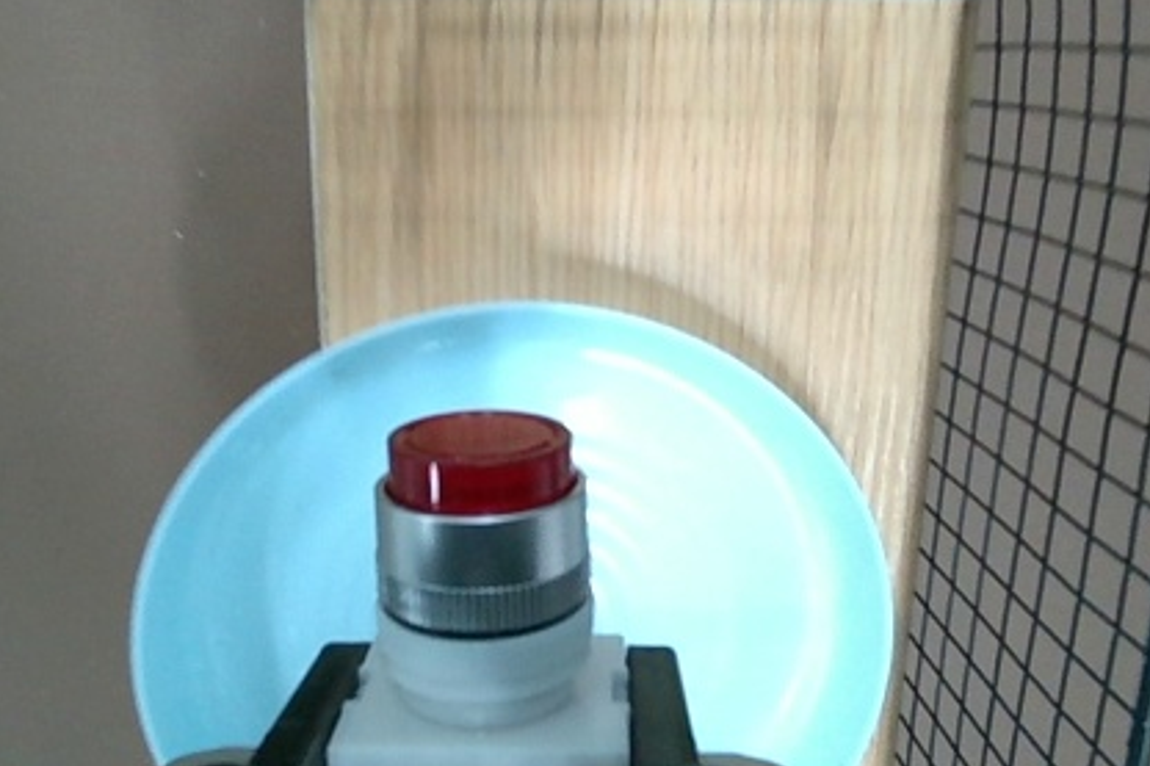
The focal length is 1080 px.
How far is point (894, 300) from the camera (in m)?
0.261
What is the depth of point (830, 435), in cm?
27.0
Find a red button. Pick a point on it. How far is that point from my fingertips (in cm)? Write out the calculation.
Where the fingertips would meet: at (494, 743), depth: about 16.4 cm
Red button: at (476, 463), depth: about 12.6 cm
Forward = object depth - fingertip depth = 12.6 - 16.4 = -3.8 cm
Right of the fingertips: about 0.0 cm
Down from the fingertips: about -4.8 cm
Straight-line distance = sqrt(forward^2 + right^2 + down^2) = sqrt((-3.8)^2 + 0.0^2 + (-4.8)^2) = 6.1 cm
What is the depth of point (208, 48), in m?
0.383
